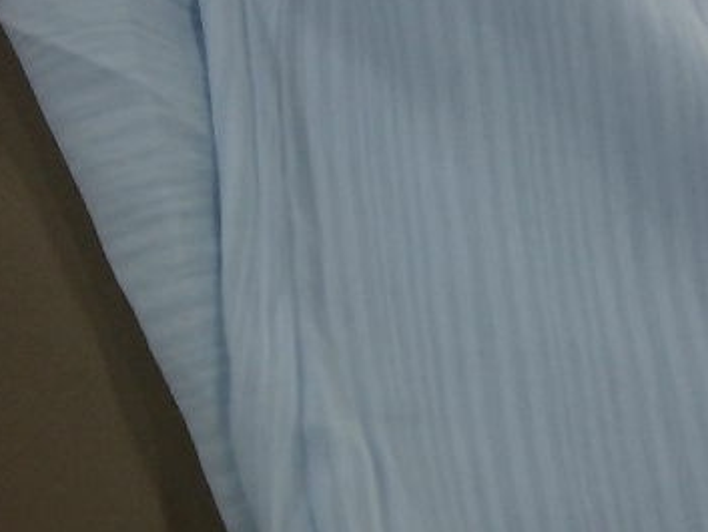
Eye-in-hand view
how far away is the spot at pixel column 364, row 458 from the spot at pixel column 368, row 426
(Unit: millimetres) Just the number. 6
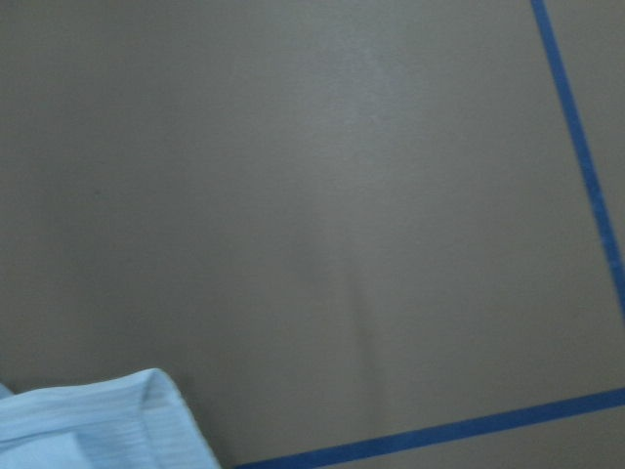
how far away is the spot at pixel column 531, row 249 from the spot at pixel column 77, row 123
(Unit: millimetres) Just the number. 316
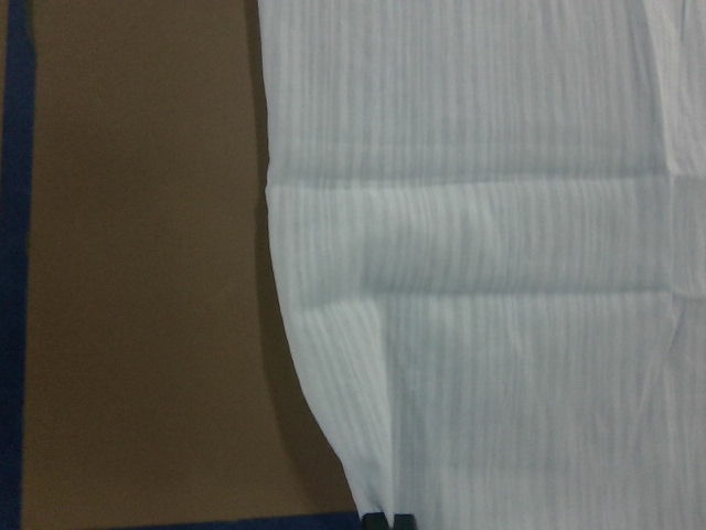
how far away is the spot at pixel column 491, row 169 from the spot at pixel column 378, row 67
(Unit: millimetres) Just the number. 55
